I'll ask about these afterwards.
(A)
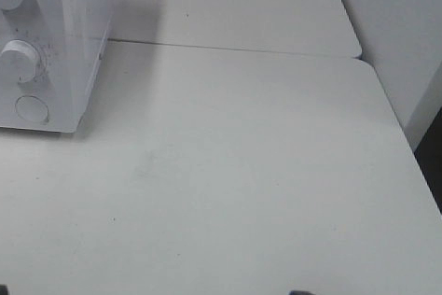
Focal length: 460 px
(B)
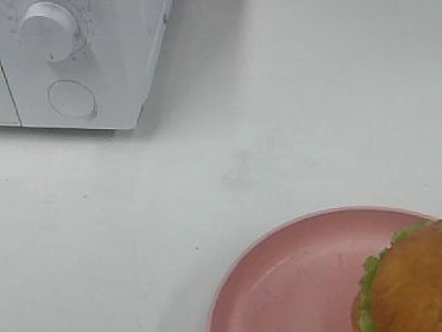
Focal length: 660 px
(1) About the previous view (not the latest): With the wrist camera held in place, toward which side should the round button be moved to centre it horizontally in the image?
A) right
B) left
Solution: A)
